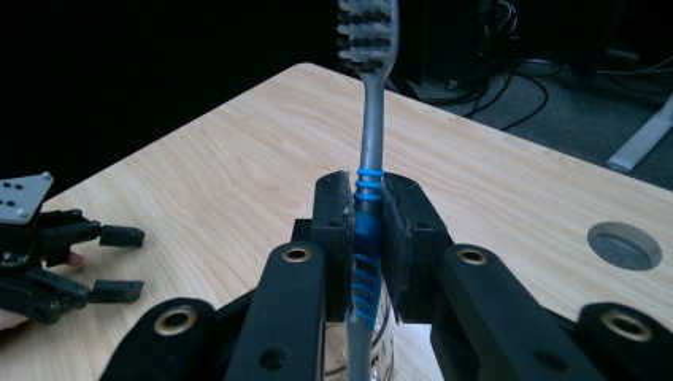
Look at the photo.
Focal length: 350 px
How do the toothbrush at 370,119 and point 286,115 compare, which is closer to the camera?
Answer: toothbrush at 370,119
